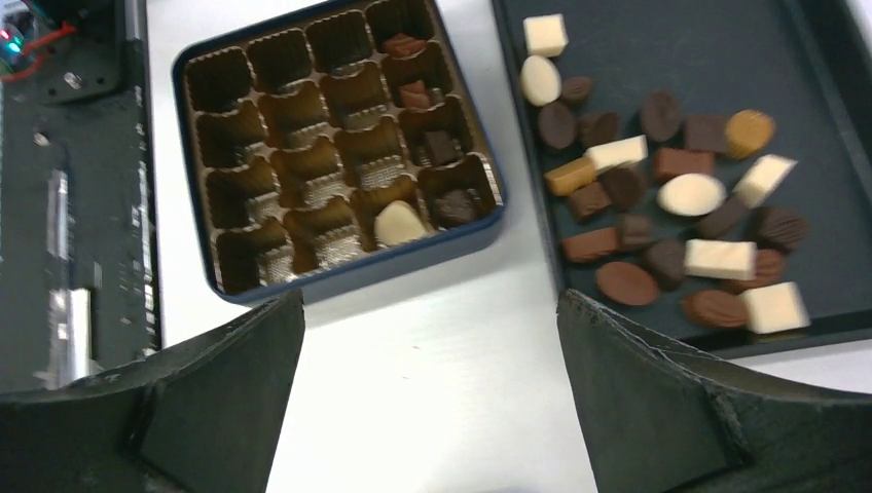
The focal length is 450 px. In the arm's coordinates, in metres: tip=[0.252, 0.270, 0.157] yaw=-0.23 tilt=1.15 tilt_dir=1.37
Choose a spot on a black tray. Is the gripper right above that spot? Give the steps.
Black tray: pixel (770, 55)
Spot straight below the gripper: (447, 331)
Offset right in the picture ≈ 0.241 m
Offset up in the picture ≈ 0.198 m
Picture right, in the arm's axes = (cos(yaw), sin(yaw)) = (cos(-0.23), sin(-0.23)) = (0.974, -0.228)
Picture up, in the arm's axes = (-sin(yaw), cos(yaw)) = (0.228, 0.974)
Move = offset right × picture right + offset up × picture up = 0.241 × (0.974, -0.228) + 0.198 × (0.228, 0.974) = (0.280, 0.138) m
Target = tip + move = (0.252, 0.270) + (0.280, 0.138) = (0.532, 0.408) m
Length of the move = √(0.280² + 0.138²) = 0.312 m
Lined up (within 0.02 m)? 0.312 ≥ 0.02, so no
